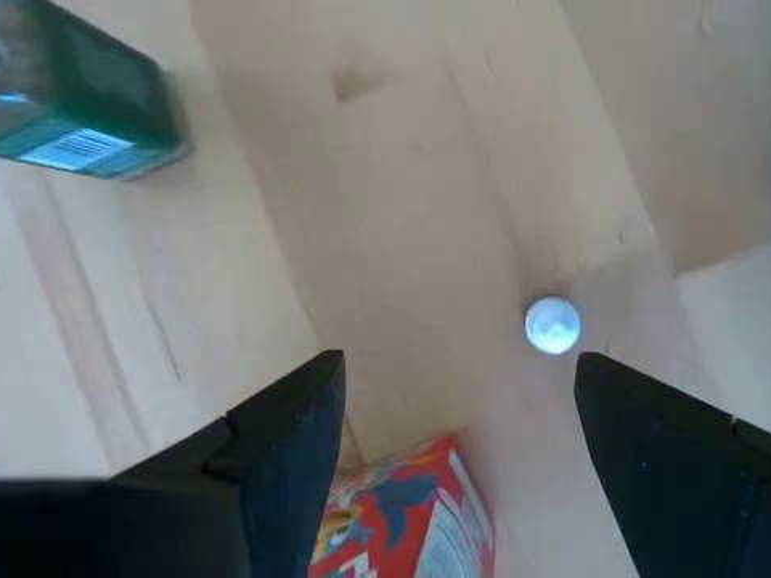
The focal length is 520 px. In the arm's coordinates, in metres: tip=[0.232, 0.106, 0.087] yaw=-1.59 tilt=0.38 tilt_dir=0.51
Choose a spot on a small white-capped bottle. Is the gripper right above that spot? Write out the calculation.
Small white-capped bottle: at (551, 326)
Where the gripper would land: (493, 323)
Gap right in the image ≈ 0.020 m
Gap up in the image ≈ 0.003 m
Image right, in the arm's axes = (cos(yaw), sin(yaw)) = (cos(-1.59), sin(-1.59)) = (-0.019, -1.000)
Image up, in the arm's axes = (-sin(yaw), cos(yaw)) = (1.000, -0.019)
Move = gap right × image right + gap up × image up = 0.020 × (-0.019, -1.000) + 0.003 × (1.000, -0.019) = (0.003, -0.020) m
New position = tip + move = (0.232, 0.106) + (0.003, -0.020) = (0.235, 0.086) m
Length of the move = √(0.003² + (-0.020)²) = 0.02022 m
Lined up (within 0.02 m)? 0.02022 ≥ 0.02, so no
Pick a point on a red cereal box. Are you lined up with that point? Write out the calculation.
Red cereal box: at (405, 506)
Where the gripper would land: (493, 323)
Gap right in the image ≈ -0.023 m
Gap up in the image ≈ -0.048 m
Image right, in the arm's axes = (cos(yaw), sin(yaw)) = (cos(-1.59), sin(-1.59)) = (-0.019, -1.000)
Image up, in the arm's axes = (-sin(yaw), cos(yaw)) = (1.000, -0.019)
Move = gap right × image right + gap up × image up = -0.023 × (-0.019, -1.000) + (-0.048) × (1.000, -0.019) = (-0.048, 0.024) m
New position = tip + move = (0.232, 0.106) + (-0.048, 0.024) = (0.184, 0.130) m
Length of the move = √((-0.048)² + 0.024²) = 0.054 m
Lined up (within 0.02 m)? 0.054 ≥ 0.02, so no
